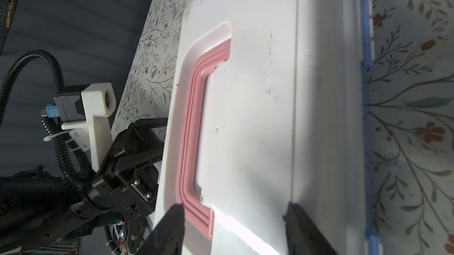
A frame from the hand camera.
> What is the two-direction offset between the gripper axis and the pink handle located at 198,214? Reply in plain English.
You'd move 0.025m to the left and 0.047m down.
